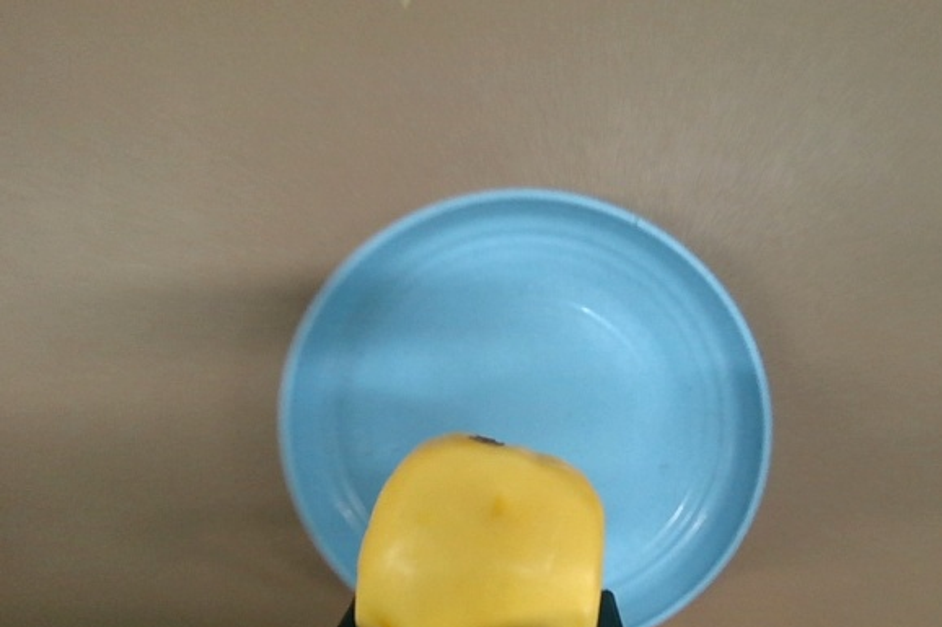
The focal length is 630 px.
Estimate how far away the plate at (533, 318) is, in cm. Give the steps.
Actual span ≈ 19.4 cm
Edge pixels: (289, 358), (770, 445)
Apparent span = √((770 - 289)² + (445 - 358)²) = 489 px
Depth = focal length · actual span / apparent span = 630 · 19.4 / 489 = 25.0 cm
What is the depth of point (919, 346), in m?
0.262
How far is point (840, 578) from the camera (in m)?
0.287
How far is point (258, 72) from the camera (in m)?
0.249
